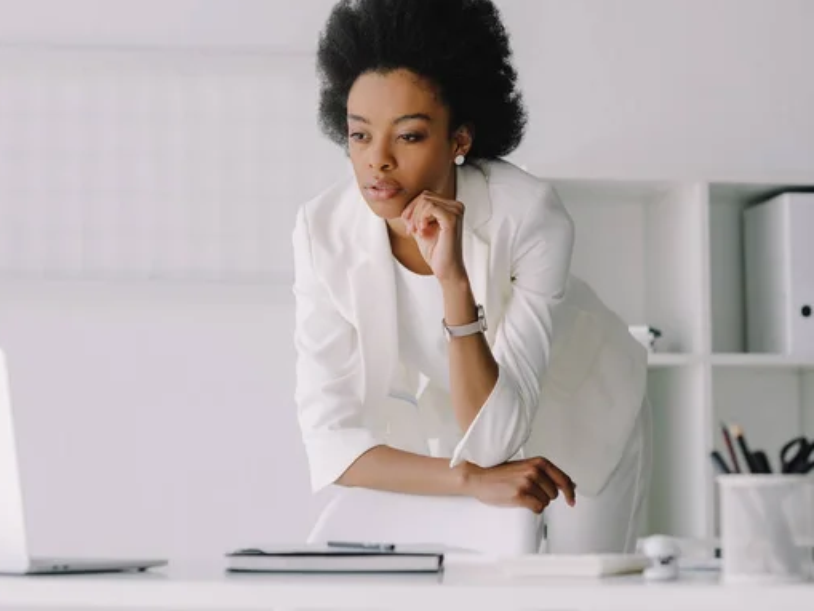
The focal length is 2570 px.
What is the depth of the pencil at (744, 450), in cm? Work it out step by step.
Edge pixels: (733, 424), (757, 471)
Real size across the line of sight ~ 4.9 cm
Size in the image = sqrt((757 - 733)**2 + (471 - 424)**2) = 53 px
Depth = focal length * real size / size in the image = 2570 * 4.9 / 53 = 237.6 cm
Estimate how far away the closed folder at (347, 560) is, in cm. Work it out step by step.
Edge pixels: (225, 558), (444, 558)
Real size across the line of sight ~ 20.6 cm
Size in the image = 444 - 225 = 219 px
Depth = focal length * real size / size in the image = 2570 * 20.6 / 219 = 241.7 cm
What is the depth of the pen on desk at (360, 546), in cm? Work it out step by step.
Edge pixels: (326, 544), (395, 548)
Real size across the line of sight ~ 6.7 cm
Size in the image = sqrt((395 - 326)**2 + (548 - 544)**2) = 69 px
Depth = focal length * real size / size in the image = 2570 * 6.7 / 69 = 249.6 cm
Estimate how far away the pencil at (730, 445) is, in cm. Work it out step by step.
Edge pixels: (723, 423), (738, 473)
Real size across the line of sight ~ 5.0 cm
Size in the image = sqrt((738 - 723)**2 + (473 - 423)**2) = 52 px
Depth = focal length * real size / size in the image = 2570 * 5.0 / 52 = 247.1 cm
